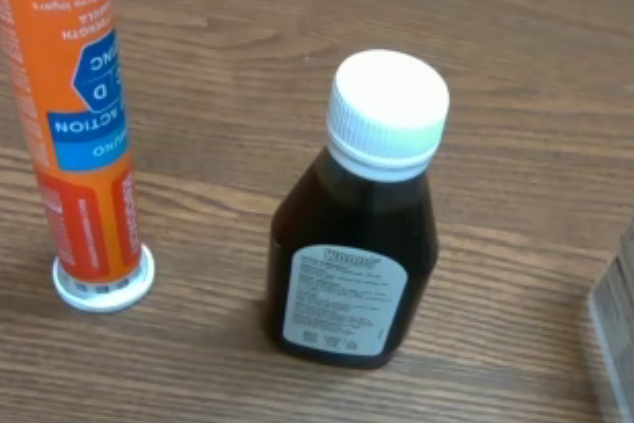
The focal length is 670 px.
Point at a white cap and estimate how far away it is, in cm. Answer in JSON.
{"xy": [388, 109], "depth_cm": 15.9}
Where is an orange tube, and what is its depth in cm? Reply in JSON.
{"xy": [66, 105], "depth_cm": 16.9}
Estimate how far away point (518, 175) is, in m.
0.330
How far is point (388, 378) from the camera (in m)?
0.244
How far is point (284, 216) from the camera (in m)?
0.201
